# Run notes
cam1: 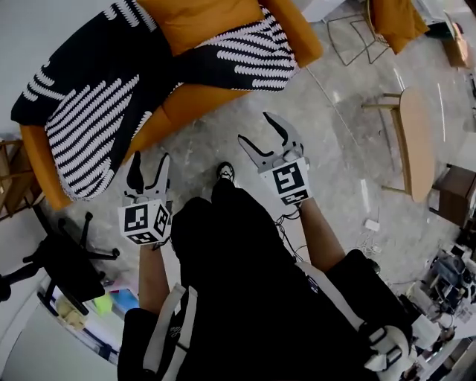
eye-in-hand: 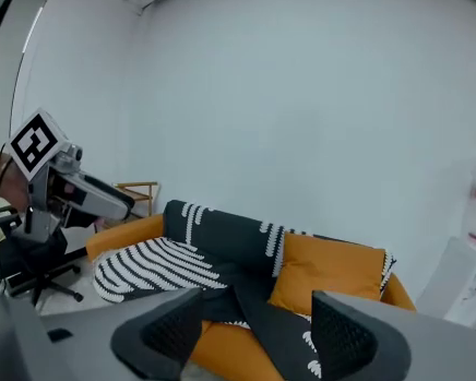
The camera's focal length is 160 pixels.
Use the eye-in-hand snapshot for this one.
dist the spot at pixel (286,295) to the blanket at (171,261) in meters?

roughly 0.667 meters

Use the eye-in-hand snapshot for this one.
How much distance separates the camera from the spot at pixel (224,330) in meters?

roughly 0.493 meters

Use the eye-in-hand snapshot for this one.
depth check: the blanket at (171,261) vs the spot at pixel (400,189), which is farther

the blanket at (171,261)

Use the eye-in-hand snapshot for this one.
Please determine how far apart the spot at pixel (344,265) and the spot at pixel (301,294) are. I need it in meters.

roughly 0.233 meters

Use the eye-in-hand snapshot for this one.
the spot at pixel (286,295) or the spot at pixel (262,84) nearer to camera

the spot at pixel (286,295)

